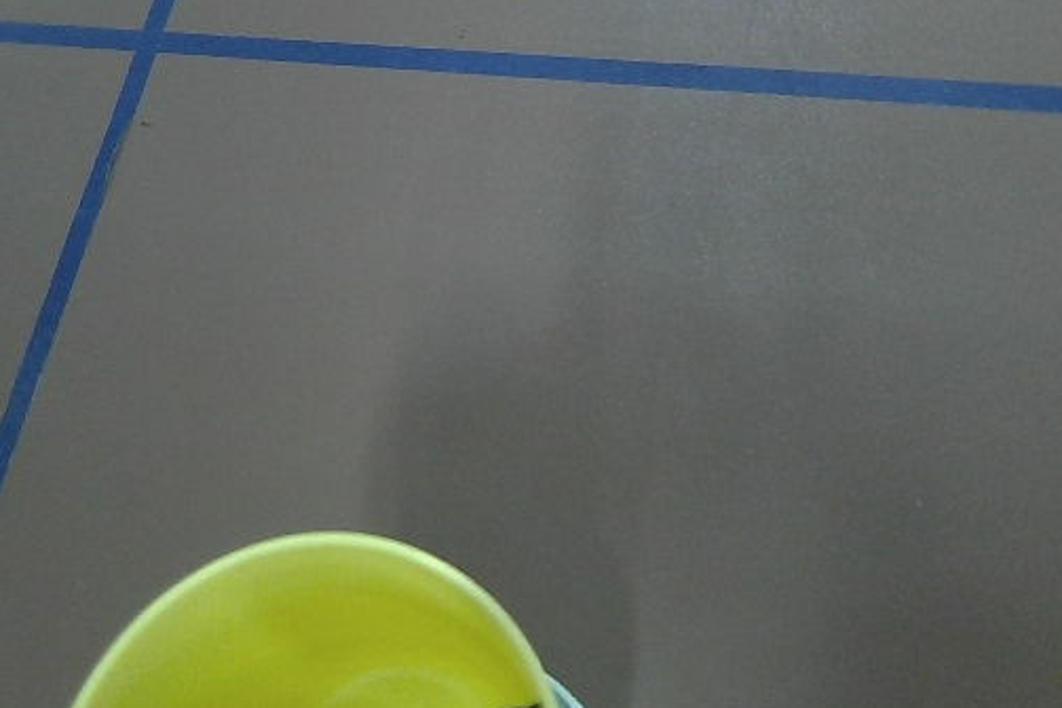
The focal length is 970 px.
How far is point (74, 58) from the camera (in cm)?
41.3
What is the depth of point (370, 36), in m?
0.389
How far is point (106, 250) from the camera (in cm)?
37.6
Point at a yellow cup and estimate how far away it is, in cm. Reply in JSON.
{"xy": [313, 639], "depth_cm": 20.7}
